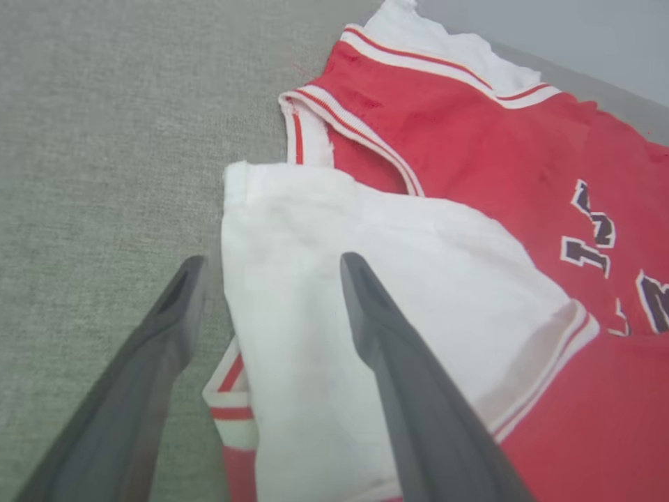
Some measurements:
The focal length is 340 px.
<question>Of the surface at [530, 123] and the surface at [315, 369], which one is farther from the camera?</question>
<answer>The surface at [530, 123]</answer>
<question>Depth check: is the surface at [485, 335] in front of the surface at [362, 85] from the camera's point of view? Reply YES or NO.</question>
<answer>YES</answer>
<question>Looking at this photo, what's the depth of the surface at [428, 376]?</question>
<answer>69 mm</answer>
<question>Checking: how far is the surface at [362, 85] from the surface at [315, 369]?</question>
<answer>163 mm</answer>
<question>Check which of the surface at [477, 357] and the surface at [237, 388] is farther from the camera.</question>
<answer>The surface at [477, 357]</answer>
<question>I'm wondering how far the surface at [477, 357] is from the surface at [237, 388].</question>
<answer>93 mm</answer>
